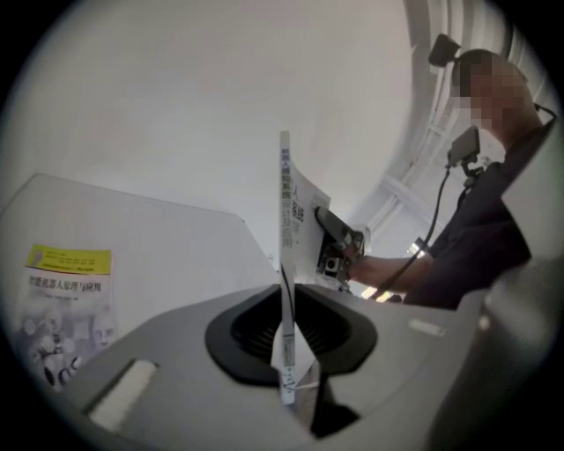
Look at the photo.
From the viewpoint, the surface at 372,211 is farther than the surface at 219,248 by approximately 57.3 inches.
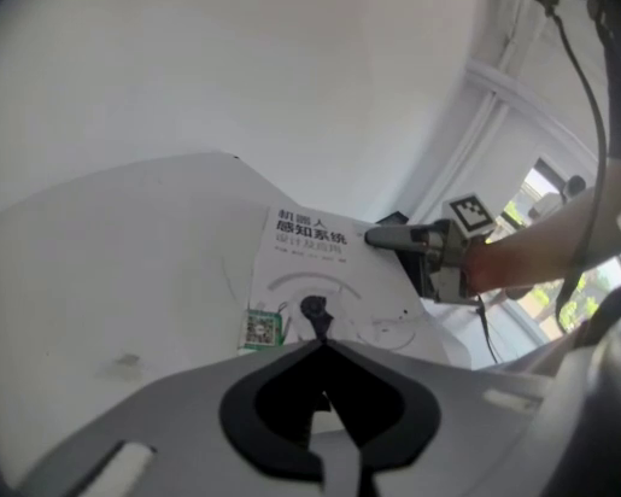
From the viewpoint, the surface at 240,116 is farther than the surface at 192,179 by approximately 3.0 inches.
